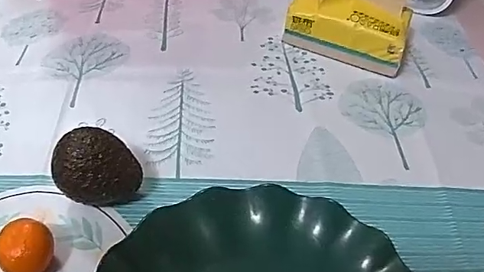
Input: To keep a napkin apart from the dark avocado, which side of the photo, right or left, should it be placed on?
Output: right
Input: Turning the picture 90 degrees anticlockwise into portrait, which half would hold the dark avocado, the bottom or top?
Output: bottom
